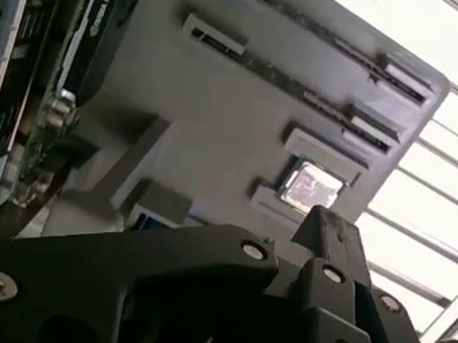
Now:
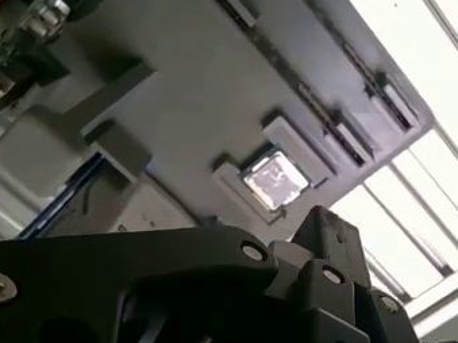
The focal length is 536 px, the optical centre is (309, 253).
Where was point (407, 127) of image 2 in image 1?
[421, 100]
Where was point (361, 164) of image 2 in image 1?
[387, 149]
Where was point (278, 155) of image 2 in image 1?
[306, 165]
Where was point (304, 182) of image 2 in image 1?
[339, 184]
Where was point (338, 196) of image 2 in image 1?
[375, 187]
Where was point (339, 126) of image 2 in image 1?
[354, 119]
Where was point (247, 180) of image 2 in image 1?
[284, 197]
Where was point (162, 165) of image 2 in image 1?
[203, 206]
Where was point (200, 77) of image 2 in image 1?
[213, 115]
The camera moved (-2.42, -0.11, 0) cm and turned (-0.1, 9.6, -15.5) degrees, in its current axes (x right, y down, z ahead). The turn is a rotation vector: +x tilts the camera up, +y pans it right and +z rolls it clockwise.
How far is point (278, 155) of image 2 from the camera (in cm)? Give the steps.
Match in image 1: (306, 165)
Lens distortion: small
Without the rotation = (306, 165) rotated by (0.1, -9.6, 15.5) degrees = (241, 153)
Parallax in x = 241 - 278 = -37 px
Pixels from centre = 241 - 309 = -68 px
Depth = (focal length * move right - pixels from centre * move ahead) / parallax = (536 * (-2.42) - (-68) * 0) / (-37) = (-1297.12 - 0) / (-37) = -1297.12 / (-37) = 35.1 cm
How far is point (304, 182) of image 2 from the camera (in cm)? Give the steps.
Match in image 1: (339, 184)
Lens distortion: small
Without the rotation = (339, 184) rotated by (0.1, -9.6, 15.5) degrees = (268, 181)
Parallax in x = 268 - 304 = -36 px
Pixels from centre = 268 - 309 = -41 px
Depth = (focal length * move right - pixels from centre * move ahead) / parallax = (536 * (-2.42) - (-41) * 0) / (-36) = (-1297.12 - 0) / (-36) = -1297.12 / (-36) = 36.0 cm
